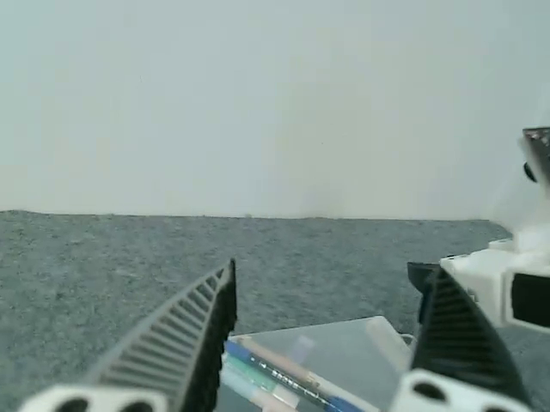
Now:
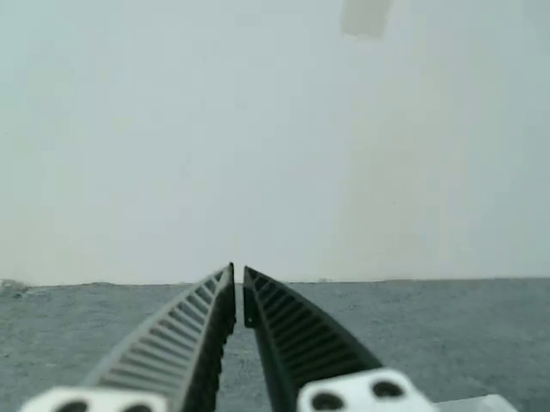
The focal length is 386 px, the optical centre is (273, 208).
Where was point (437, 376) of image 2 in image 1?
[339, 300]
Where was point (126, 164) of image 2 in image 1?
[43, 87]
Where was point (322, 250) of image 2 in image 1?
[249, 188]
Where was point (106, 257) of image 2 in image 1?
[22, 184]
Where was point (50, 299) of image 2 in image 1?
out of view
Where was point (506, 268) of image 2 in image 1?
[410, 210]
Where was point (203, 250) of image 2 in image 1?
[129, 182]
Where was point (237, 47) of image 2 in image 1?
out of view
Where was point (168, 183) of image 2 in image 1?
[90, 111]
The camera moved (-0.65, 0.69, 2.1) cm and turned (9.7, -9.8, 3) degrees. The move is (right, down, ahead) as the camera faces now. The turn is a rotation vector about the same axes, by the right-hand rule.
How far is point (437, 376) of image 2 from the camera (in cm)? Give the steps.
Same point in image 1: (339, 300)
Lens distortion: small
Without the rotation = (339, 300) rotated by (-9.7, 9.8, -3) degrees = (423, 373)
Parallax in x = 423 - 437 = -14 px
Pixels from centre = 423 - 273 = 150 px
Depth = (focal length × move right - pixels from centre × move ahead) / parallax = (386 × (-0.65) - 150 × 2.1) / (-14) = (-250.9 - 315) / (-14) = -565.9 / (-14) = 40.4 cm
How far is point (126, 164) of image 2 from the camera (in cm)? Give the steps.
Same point in image 1: (43, 87)
Lens distortion: small
Without the rotation = (43, 87) rotated by (-9.7, 9.8, -3) degrees = (127, 172)
Parallax in y = 172 - 164 = 8 px, too small to triangulate
Estimated depth ≈ 46.5 cm
